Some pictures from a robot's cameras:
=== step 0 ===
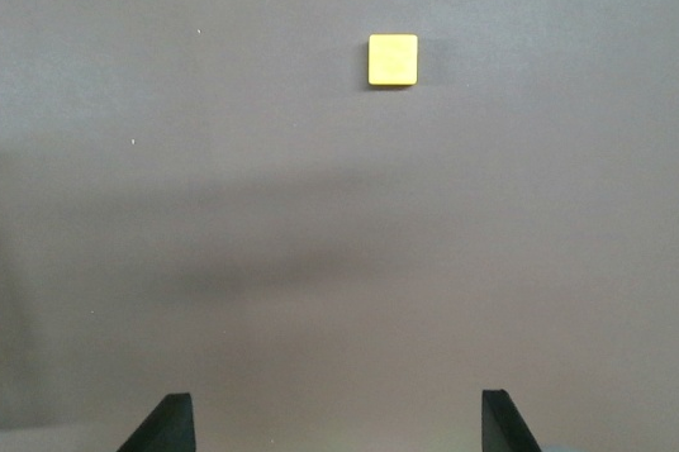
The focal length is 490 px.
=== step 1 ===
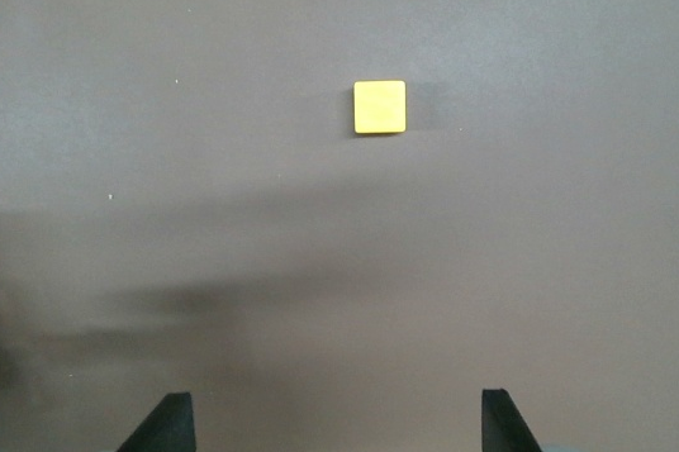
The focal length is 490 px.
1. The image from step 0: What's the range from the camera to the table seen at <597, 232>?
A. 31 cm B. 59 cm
B.
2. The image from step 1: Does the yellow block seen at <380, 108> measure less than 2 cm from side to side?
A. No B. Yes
A.
